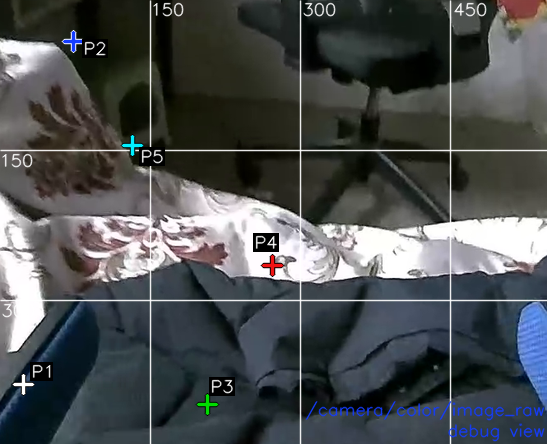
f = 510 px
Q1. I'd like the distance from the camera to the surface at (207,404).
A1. roughly 318 millimetres

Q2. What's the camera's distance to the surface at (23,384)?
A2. roughly 81 millimetres

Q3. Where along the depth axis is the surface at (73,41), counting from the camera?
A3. roughly 1668 millimetres

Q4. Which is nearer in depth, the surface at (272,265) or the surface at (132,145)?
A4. the surface at (272,265)

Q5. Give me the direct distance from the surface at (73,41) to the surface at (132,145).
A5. roughly 588 millimetres

